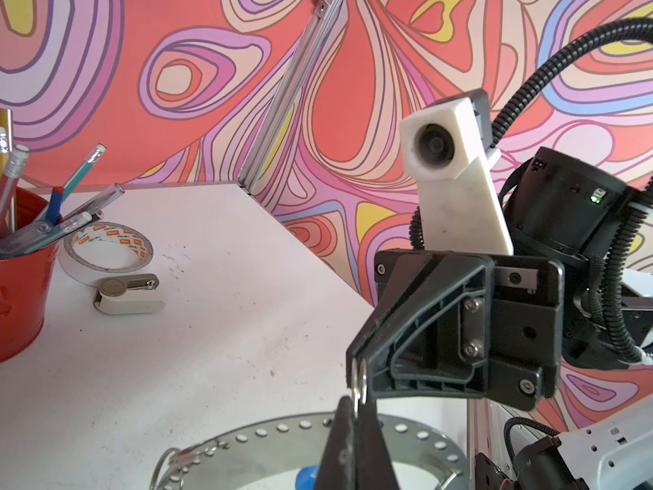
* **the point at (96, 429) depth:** 28.3 cm
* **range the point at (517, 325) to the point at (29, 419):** 37.1 cm
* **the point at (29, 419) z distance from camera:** 26.9 cm
